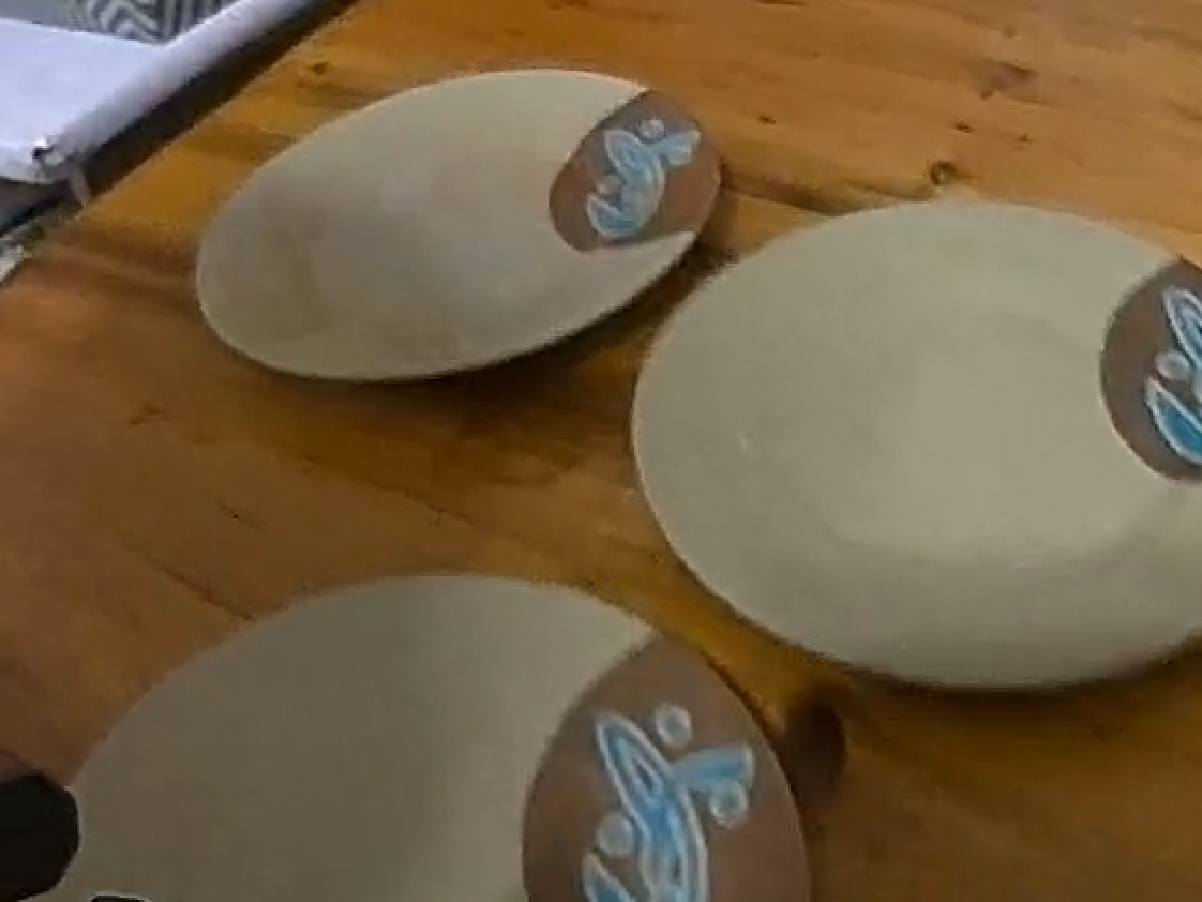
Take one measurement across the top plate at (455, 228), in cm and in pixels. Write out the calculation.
Physical span ≈ 15.0 cm
Opposite edges: (198, 297), (714, 156)
Span in pixels = √((714 − 198)² + (297 − 156)²) = 535 px
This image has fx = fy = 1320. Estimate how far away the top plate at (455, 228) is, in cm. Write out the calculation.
Distance from the camera = focal length × physical span / span in pixels = 1320 × 15.0 / 535 = 37.0 cm
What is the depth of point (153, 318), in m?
0.369
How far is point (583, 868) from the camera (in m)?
0.232
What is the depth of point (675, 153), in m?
0.363
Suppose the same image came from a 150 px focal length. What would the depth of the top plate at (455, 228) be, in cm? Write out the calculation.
Distance from the camera = focal length × physical span / span in pixels = 150 × 15.0 / 535 = 4.2 cm
